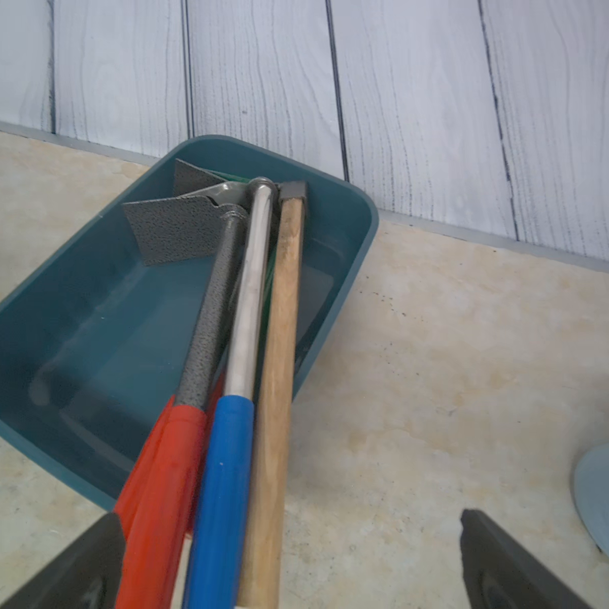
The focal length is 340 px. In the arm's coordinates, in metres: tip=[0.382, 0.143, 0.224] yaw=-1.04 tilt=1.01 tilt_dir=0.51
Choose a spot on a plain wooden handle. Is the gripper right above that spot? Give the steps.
Plain wooden handle: at (278, 343)
Going straight down, the gripper lands at: (290, 535)
Gap right in the picture ≈ -0.011 m
Gap up in the picture ≈ 0.115 m
Picture right, in the arm's axes = (cos(yaw), sin(yaw)) = (cos(-1.04), sin(-1.04)) = (0.506, -0.862)
Picture up, in the arm's axes = (-sin(yaw), cos(yaw)) = (0.862, 0.506)
Move = gap right × picture right + gap up × picture up = -0.011 × (0.506, -0.862) + 0.115 × (0.862, 0.506) = (0.094, 0.068) m
Target = tip + move = (0.382, 0.143) + (0.094, 0.068) = (0.476, 0.211) m
Length of the move = √(0.094² + 0.068²) = 0.116 m
Lined up (within 0.02 m)? 0.116 ≥ 0.02, so no
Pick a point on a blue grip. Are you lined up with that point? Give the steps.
Blue grip: at (224, 475)
Going straight down, the gripper lands at: (290, 535)
Gap right in the picture ≈ -0.039 m
Gap up in the picture ≈ 0.025 m
Picture right, in the arm's axes = (cos(yaw), sin(yaw)) = (cos(-1.04), sin(-1.04)) = (0.506, -0.862)
Picture up, in the arm's axes = (-sin(yaw), cos(yaw)) = (0.862, 0.506)
Move = gap right × picture right + gap up × picture up = -0.039 × (0.506, -0.862) + 0.025 × (0.862, 0.506) = (0.002, 0.046) m
Target = tip + move = (0.382, 0.143) + (0.002, 0.046) = (0.384, 0.189) m
Length of the move = √(0.002² + 0.046²) = 0.046 m
Lined up (within 0.02 m)? 0.046 ≥ 0.02, so no
